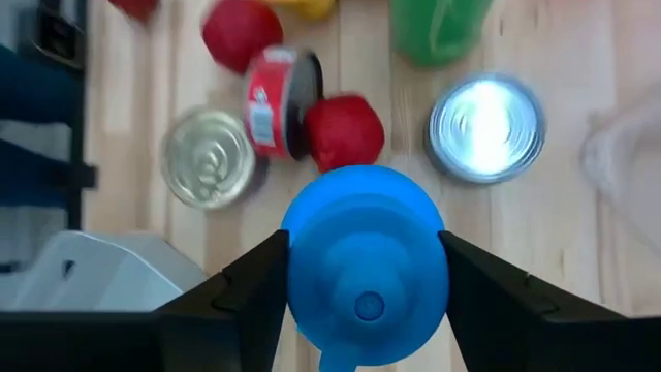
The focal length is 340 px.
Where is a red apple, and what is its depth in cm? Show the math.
Location: (343, 131)
Edges: (308, 137), (381, 125)
Apparent span = √((381 − 308)² + (137 − 125)²) = 74 px
Physical span ≈ 5.5 cm
Distance from the camera = focal length × physical span / apparent span = 340 × 5.5 / 74 = 25.3 cm
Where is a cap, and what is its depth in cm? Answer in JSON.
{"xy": [367, 306], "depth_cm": 8.2}
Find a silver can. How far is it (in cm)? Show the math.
Location: (485, 126)
Edges: (427, 129), (544, 129)
Apparent span = 544 − 427 = 117 px
Physical span ≈ 8.3 cm
Distance from the camera = focal length × physical span / apparent span = 340 × 8.3 / 117 = 24.1 cm
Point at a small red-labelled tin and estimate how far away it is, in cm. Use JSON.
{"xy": [271, 103], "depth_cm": 22.6}
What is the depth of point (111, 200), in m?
0.34
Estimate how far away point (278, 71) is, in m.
0.23
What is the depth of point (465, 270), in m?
0.08
